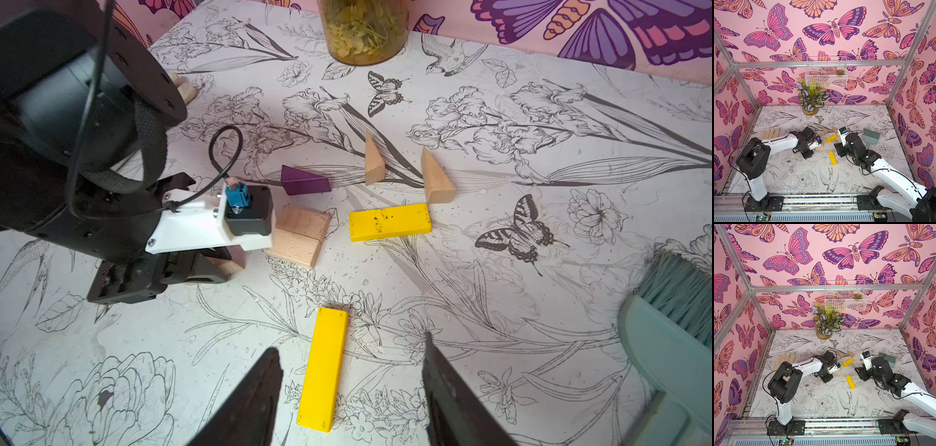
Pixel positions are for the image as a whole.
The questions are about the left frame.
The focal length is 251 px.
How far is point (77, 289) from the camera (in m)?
0.309
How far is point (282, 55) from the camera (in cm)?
46.5
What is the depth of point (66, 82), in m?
0.120
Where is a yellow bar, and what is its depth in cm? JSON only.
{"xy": [388, 222], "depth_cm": 28.3}
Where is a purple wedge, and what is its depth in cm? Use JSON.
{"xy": [302, 181], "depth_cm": 30.4}
